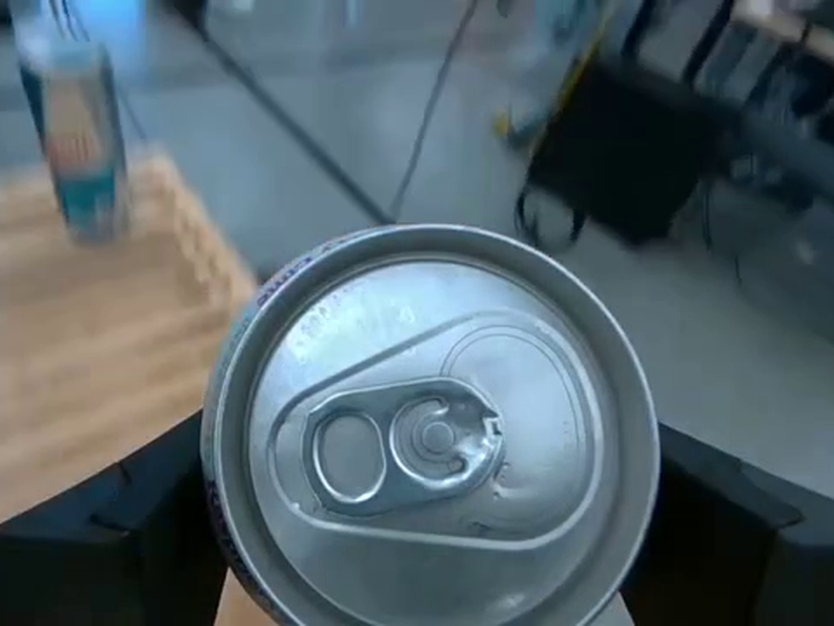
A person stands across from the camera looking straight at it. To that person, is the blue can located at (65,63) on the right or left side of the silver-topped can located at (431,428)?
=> Right.
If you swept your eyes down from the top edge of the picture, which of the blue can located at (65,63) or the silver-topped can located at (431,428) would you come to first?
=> The blue can.
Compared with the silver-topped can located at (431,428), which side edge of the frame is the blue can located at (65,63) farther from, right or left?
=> Right.
